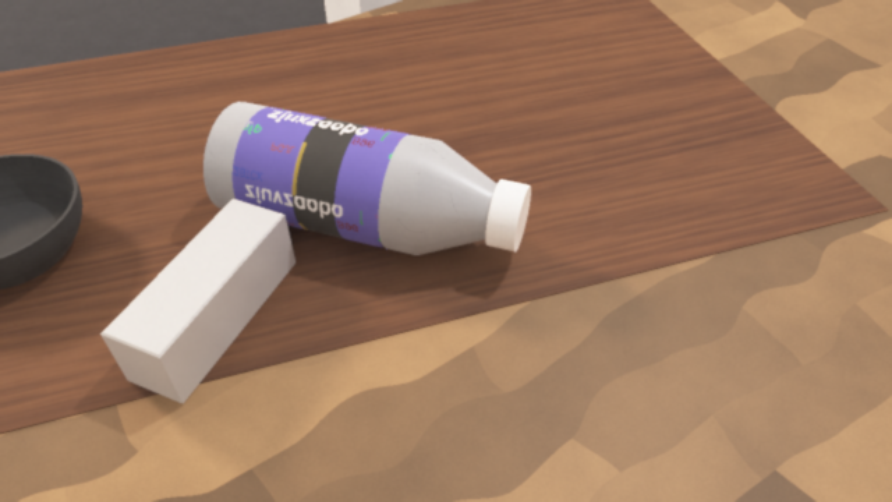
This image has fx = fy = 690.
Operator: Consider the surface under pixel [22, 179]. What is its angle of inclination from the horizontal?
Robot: 68 deg
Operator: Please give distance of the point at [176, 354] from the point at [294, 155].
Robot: 9.9cm
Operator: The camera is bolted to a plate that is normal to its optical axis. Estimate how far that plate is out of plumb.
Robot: 46 deg
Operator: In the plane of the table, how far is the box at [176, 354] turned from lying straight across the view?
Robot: 67 deg
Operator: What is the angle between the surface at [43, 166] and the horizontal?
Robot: 81 deg
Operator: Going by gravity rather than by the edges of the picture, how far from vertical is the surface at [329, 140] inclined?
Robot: 80 deg
